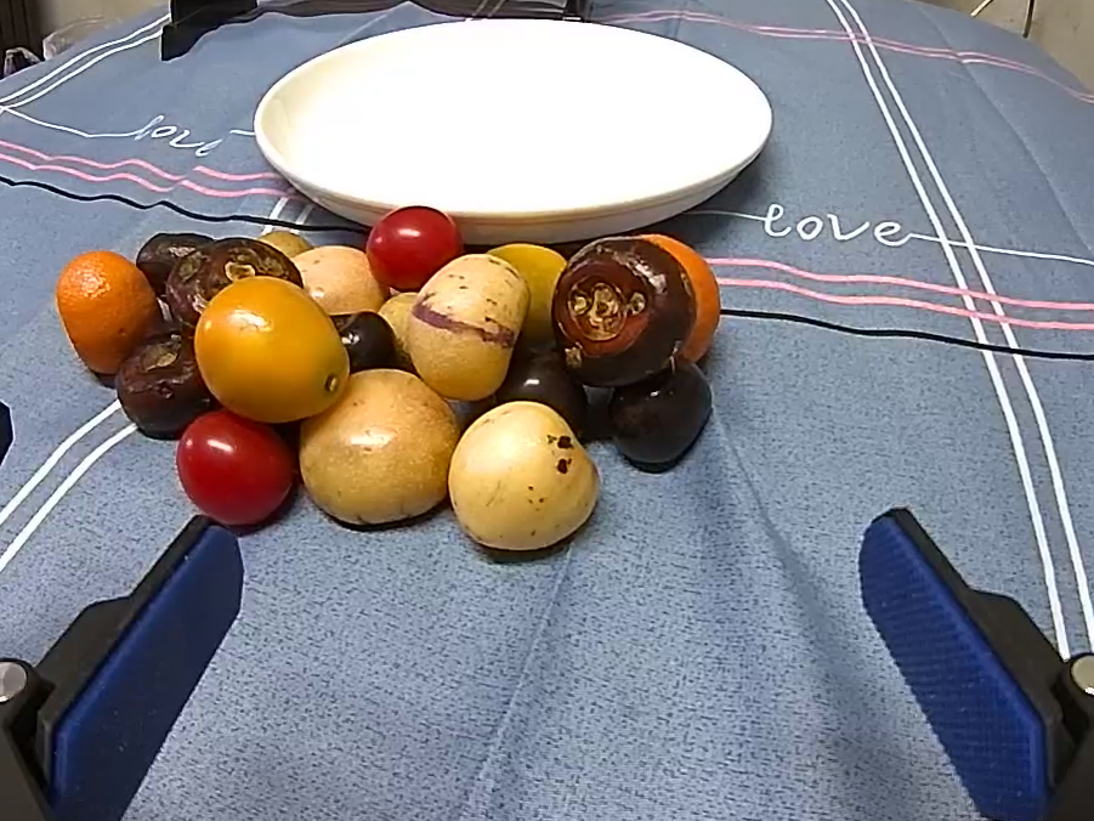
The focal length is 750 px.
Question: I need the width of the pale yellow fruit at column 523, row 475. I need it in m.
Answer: 0.036 m

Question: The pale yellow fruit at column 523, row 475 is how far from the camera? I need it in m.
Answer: 0.172 m

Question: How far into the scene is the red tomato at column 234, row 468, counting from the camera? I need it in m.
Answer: 0.181 m

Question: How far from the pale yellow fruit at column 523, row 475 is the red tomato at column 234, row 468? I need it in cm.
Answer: 7.7 cm

